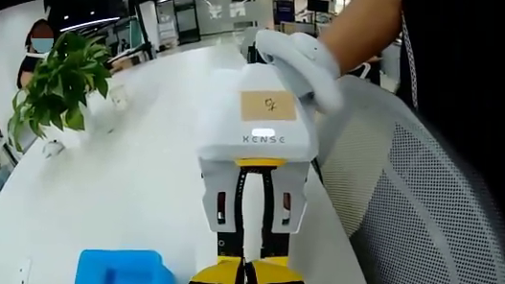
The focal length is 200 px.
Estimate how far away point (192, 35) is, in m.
4.688
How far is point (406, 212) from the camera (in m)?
0.197
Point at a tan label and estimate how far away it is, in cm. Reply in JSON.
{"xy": [261, 106], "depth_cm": 9.0}
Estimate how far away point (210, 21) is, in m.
4.460
